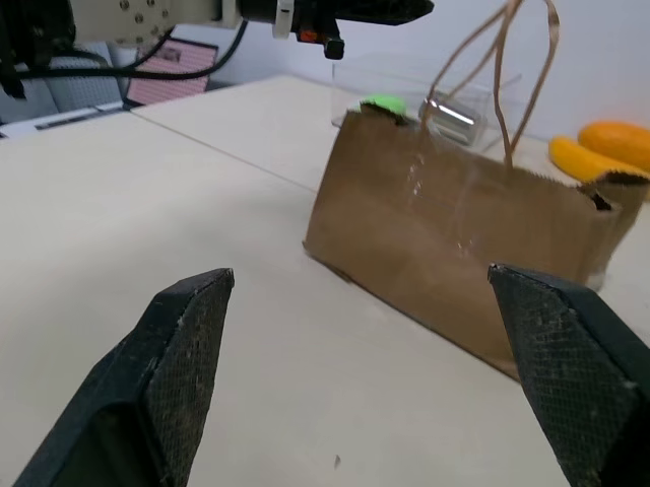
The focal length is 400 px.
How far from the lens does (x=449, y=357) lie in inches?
10.74

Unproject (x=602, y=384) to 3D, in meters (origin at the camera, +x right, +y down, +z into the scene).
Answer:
(0.044, 0.022, 0.062)

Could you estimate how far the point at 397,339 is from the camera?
28.5 cm

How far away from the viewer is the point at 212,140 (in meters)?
0.578

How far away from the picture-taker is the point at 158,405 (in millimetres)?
61

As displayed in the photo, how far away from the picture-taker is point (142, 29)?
23.5cm

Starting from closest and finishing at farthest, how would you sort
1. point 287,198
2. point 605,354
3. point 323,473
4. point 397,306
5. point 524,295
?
point 605,354 → point 524,295 → point 323,473 → point 397,306 → point 287,198

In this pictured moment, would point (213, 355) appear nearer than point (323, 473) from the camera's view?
Yes

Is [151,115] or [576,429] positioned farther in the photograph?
[151,115]

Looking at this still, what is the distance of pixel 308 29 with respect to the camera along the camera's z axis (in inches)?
10.79

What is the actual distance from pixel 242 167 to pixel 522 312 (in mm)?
457

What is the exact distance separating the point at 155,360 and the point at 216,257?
29.8 centimetres

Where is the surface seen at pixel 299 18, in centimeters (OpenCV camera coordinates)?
(-1.4, -15.3, 27.0)

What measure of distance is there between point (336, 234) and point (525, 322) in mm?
251

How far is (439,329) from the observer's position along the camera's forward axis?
28.8 centimetres

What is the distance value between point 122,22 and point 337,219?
0.196 metres

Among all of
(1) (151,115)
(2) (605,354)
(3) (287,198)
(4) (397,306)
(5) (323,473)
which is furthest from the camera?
(1) (151,115)

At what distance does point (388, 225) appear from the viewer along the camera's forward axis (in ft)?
1.006

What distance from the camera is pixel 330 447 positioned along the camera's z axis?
215 millimetres

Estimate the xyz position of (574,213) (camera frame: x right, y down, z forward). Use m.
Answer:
(0.152, -0.018, 0.237)

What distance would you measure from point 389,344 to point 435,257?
70mm

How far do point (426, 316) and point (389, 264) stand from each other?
47 mm

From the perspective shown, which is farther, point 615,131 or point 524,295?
point 615,131
